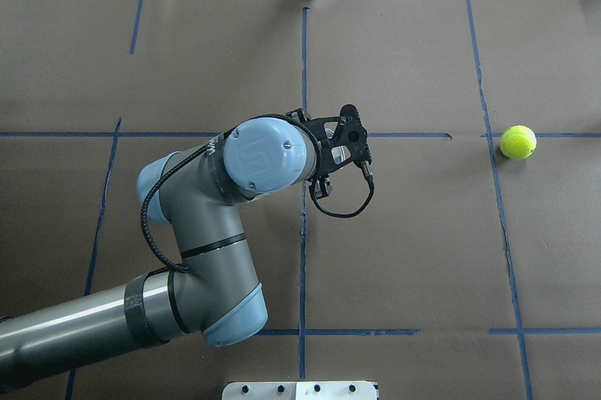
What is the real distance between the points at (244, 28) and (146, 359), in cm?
73.8
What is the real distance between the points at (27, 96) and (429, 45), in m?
0.920
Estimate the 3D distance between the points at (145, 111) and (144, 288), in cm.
56.2
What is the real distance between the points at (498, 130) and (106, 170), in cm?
83.0
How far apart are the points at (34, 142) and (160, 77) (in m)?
0.295
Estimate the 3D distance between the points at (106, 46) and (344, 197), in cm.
65.9
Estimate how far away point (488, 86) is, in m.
0.939
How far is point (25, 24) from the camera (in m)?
0.988
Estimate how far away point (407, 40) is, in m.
0.986
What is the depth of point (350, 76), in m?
0.952
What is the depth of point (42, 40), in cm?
97.9
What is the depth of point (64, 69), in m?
0.944
